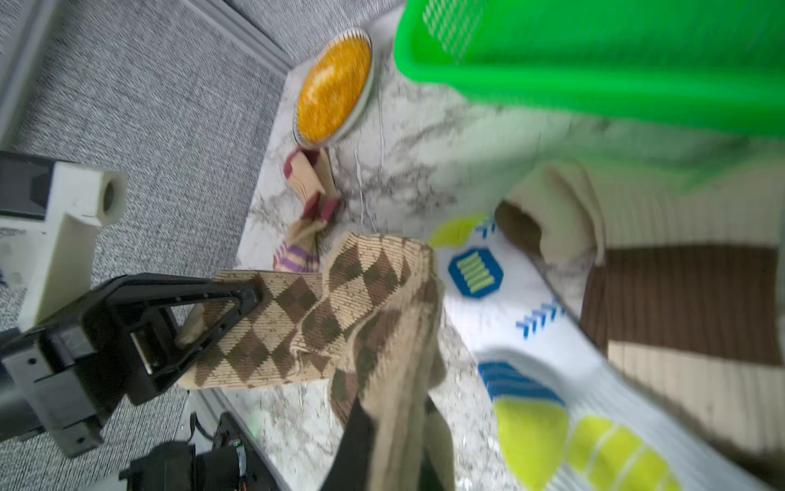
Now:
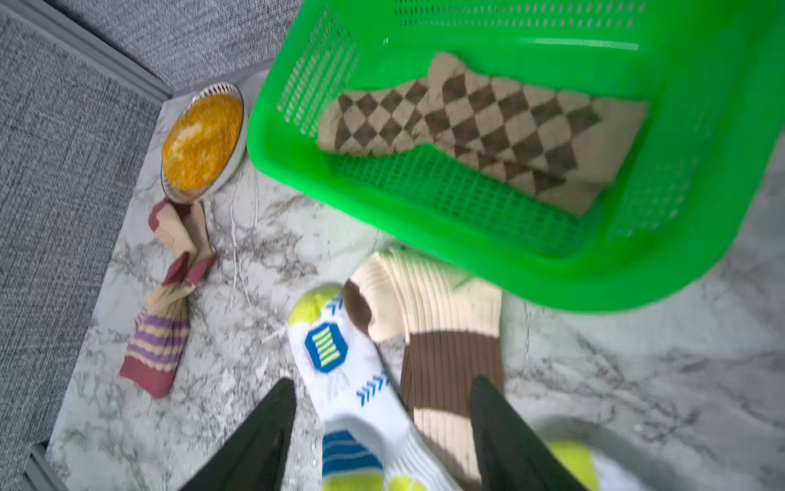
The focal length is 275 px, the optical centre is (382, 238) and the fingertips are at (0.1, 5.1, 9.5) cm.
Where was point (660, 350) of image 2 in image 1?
out of view
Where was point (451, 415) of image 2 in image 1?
[675, 353]
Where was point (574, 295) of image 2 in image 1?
out of view
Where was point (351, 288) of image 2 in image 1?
[508, 207]
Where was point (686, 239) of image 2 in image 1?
out of view
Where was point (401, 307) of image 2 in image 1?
[593, 218]
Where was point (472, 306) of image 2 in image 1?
[722, 209]
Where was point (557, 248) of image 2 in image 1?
out of view
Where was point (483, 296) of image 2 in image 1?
[744, 193]
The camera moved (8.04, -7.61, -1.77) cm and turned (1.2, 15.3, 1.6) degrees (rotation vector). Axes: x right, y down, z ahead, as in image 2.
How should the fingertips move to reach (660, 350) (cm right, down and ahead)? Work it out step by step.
Match in image 1: out of view, so can't triangulate
Depth by eye ~ 19.7 cm
Right of the camera ~ 20.0 cm
Down from the camera ~ 7.5 cm
Offset = (right, down, depth) - fingertips = (20.0, 7.5, 19.7) - (0.1, 5.1, 9.5) = (19.9, 2.4, 10.2) cm
Would closing now pinch that exact spot? no
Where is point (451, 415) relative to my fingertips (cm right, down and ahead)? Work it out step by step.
Match in image 1: (675, 353)
Lens distortion: small
Without the rotation = (675, 353) rotated by (-1.2, -15.3, -1.6) degrees = (554, 330)
Parallax in x = 554 - 451 = 103 px
Pixels from centre = 554 - 382 = 172 px
Depth = (focal length * move right - pixels from centre * move ahead) / parallax = (275 * 8.04 - 172 * (-1.77)) / 103 = (2211 - (-304.44)) / 103 = 2515.44 / 103 = 24.4 cm
Right of the camera ~ 6.1 cm
Down from the camera ~ 14.7 cm
Offset = (right, down, depth) - fingertips = (6.1, 14.7, 24.4) - (0.1, 5.1, 9.5) = (6.0, 9.6, 14.9) cm
Would closing now pinch that exact spot? no
